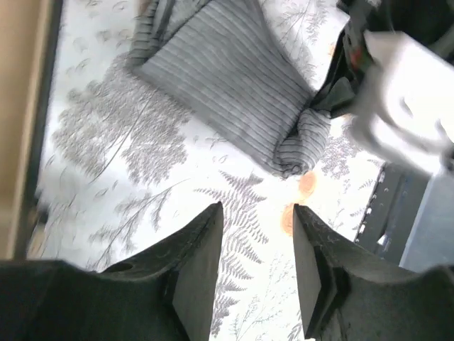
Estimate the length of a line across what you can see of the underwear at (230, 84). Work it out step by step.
Real span ≈ 10.1 cm
Edge pixels: (204, 121), (270, 31)
Apparent span = √((270 - 204)² + (121 - 31)²) = 112 px
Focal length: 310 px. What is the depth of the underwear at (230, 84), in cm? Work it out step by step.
Distance from the camera = focal length × real span / apparent span = 310 × 10.1 / 112 = 28.0 cm
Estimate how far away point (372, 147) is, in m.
0.149
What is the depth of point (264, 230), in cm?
30.4
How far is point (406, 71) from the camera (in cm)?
13.2
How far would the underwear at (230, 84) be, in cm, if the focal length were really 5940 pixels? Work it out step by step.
Distance from the camera = focal length × real span / apparent span = 5940 × 10.1 / 112 = 535.7 cm
